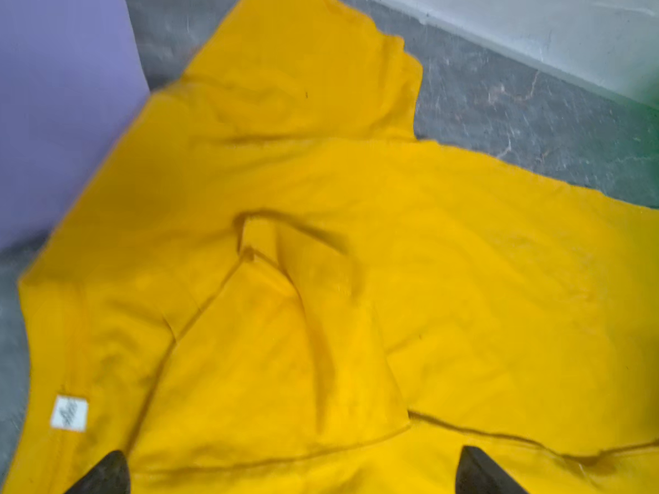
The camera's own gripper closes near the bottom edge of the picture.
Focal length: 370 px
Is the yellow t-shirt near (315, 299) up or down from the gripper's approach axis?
Down
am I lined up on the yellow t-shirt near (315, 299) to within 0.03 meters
No
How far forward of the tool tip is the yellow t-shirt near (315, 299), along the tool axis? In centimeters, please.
15.8 centimeters
